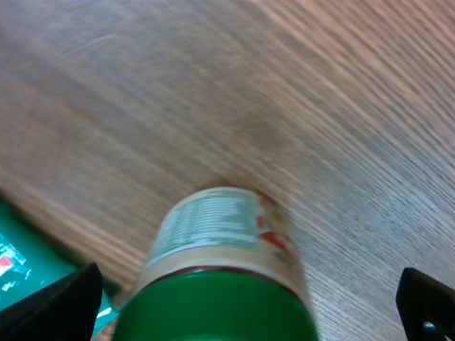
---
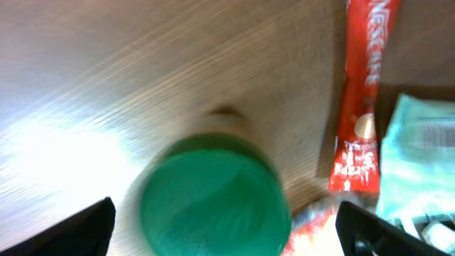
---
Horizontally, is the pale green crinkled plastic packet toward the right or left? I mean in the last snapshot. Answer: Right.
